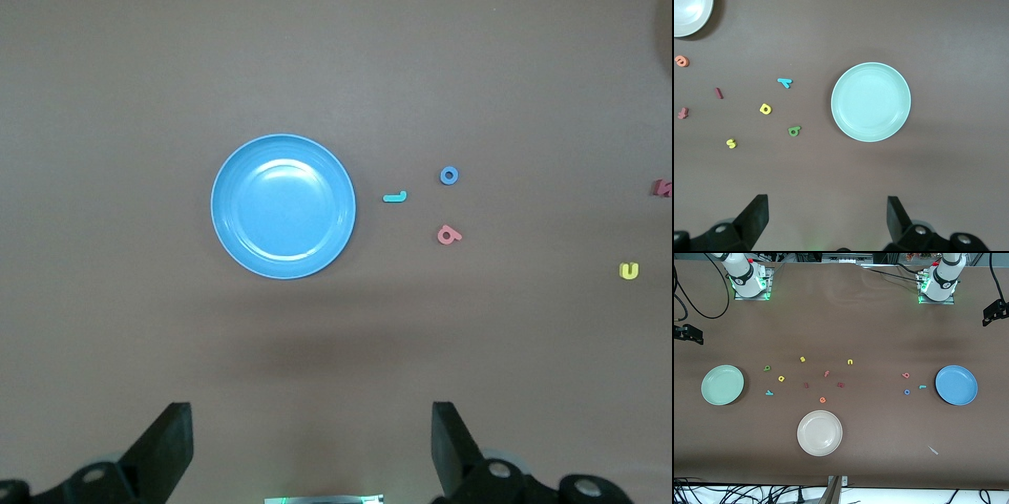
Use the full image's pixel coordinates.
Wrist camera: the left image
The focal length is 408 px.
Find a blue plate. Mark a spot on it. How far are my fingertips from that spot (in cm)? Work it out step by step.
Where the fingertips would meet: at (313, 410), depth ≈ 16.4 cm
Blue plate: at (285, 206), depth ≈ 57.5 cm
Ahead = object depth - fingertip depth = 57.5 - 16.4 = 41.1 cm
Right of the fingertips ≈ -6.6 cm
Down from the fingertips ≈ -13.3 cm
Distance = √(ahead² + right² + down²) = √(41.1² + (-6.6)² + (-13.3)²) = 43.7 cm
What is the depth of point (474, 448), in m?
0.117
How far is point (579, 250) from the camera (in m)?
0.596
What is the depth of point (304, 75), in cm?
55.3
